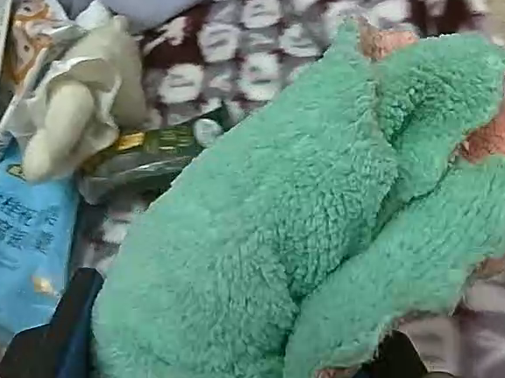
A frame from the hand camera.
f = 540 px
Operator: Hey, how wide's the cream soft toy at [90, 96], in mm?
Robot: Roughly 43 millimeters
